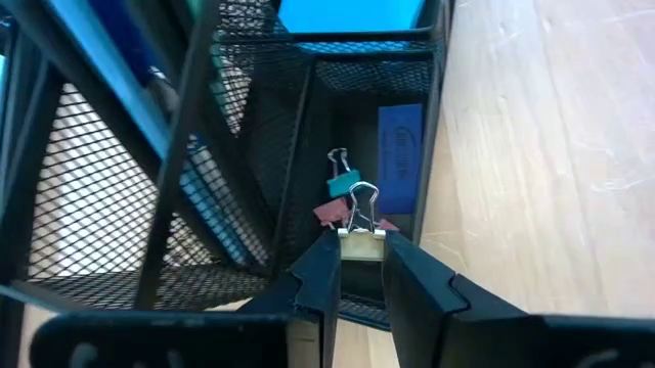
To bring the camera into contact with one of the small binder clip near 361,241 or the blue eraser, which needs more travel?
the blue eraser

Rejecting the object shown lower in the frame, which of the small binder clip near 361,241 or the blue eraser would be chosen?
the blue eraser

Suppose a radar at the camera lens pinged once. Would the echo off the blue eraser arrive before the echo off the small binder clip near 361,241?
no

